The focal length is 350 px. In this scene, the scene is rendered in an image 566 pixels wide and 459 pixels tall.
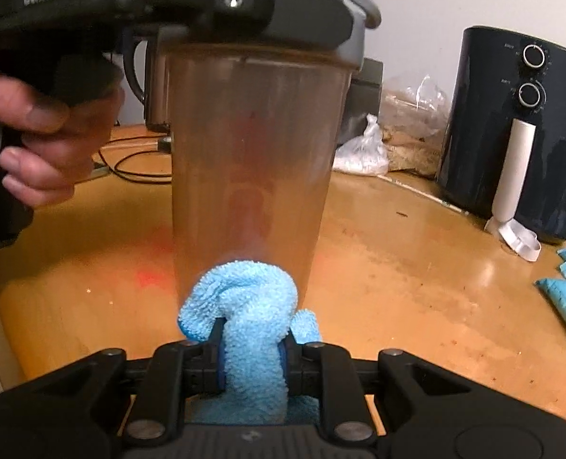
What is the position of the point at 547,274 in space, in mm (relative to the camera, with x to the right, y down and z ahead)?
(313, 49, 330)

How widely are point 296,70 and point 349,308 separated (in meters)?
0.172

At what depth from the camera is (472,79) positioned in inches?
17.35

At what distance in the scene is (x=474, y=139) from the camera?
45.2 centimetres

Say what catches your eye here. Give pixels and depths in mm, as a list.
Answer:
- bunched light-blue cloth (246, 301): 123 mm
- wooden tabletop (418, 263): 318 mm
- dark air fryer (523, 135): 356 mm
- container (251, 135): 132 mm

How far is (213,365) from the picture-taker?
91mm

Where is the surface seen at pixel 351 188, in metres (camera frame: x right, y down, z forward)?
(0.098, -0.058, 0.504)

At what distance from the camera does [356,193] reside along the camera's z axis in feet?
1.600

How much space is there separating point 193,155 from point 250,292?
0.060m

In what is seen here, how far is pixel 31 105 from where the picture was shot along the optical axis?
0.119 m

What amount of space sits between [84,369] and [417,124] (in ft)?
2.649

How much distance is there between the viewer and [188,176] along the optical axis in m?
0.145

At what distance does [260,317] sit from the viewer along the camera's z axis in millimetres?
115

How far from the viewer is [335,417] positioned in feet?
0.198

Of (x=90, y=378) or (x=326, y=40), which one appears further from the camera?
(x=326, y=40)

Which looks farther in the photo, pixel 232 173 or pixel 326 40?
pixel 232 173

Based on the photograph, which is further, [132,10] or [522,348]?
[522,348]

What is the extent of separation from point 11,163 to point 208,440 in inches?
6.44
